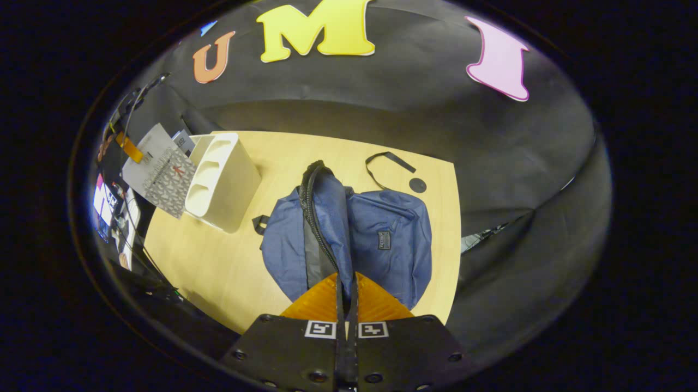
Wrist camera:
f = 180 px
the schoolbag seen at (381, 240) depth estimate:
38.2 centimetres
sensor-to-spot at pixel (444, 253) distance:
38.9 centimetres
depth of the spot at pixel (280, 255):
36.5 centimetres
closer one (the spot at pixel (434, 249), the spot at pixel (250, 142)):
The spot at pixel (434, 249)
